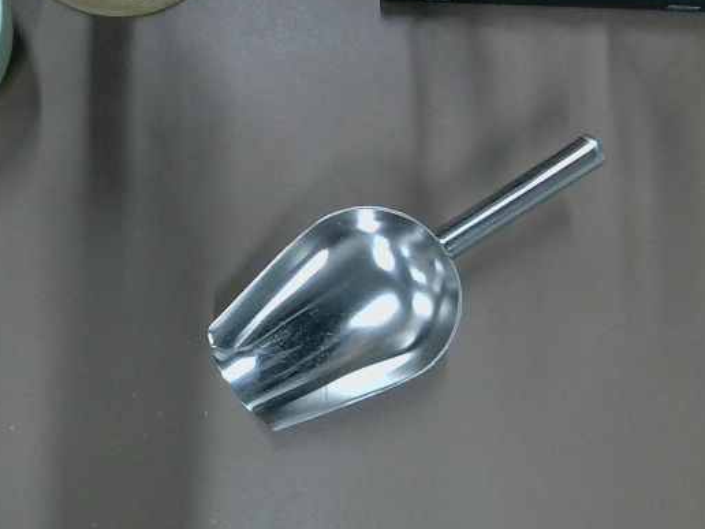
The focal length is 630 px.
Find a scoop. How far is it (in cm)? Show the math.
Location: (338, 316)
Edges: (389, 210), (447, 348)
Size in pixels = sqrt((447 - 389)^2 + (348 - 210)^2) = 150 px
True size ≈ 7.9 cm
Depth = focal length * true size / size in pixels = 630 * 7.9 / 150 = 33.2 cm
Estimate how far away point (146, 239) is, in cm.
37.7
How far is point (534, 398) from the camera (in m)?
0.371
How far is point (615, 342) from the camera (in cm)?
37.2
